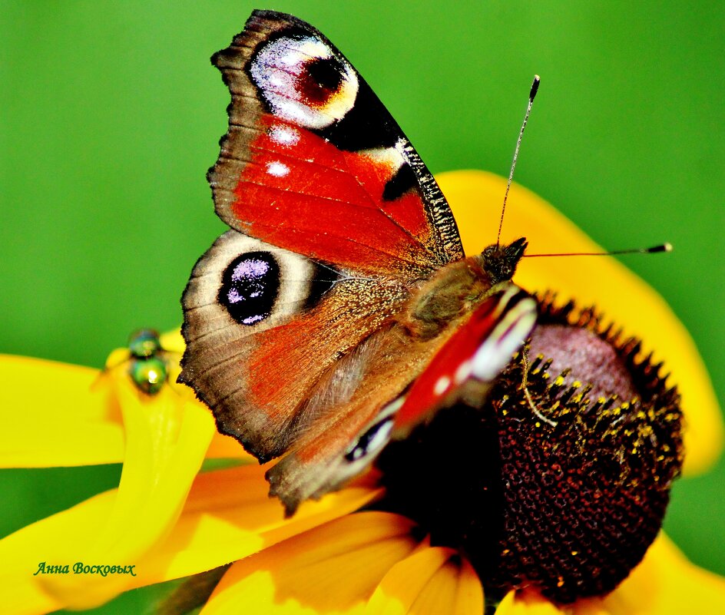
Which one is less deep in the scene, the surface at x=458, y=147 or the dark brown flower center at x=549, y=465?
The dark brown flower center at x=549, y=465
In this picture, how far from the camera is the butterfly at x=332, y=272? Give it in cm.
~13.4 centimetres
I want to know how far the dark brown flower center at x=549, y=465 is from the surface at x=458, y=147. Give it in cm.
~5.8 centimetres
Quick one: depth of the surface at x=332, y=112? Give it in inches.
~5.1 inches
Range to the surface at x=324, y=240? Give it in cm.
~13.2 centimetres
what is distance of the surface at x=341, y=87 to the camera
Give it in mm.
~130 millimetres
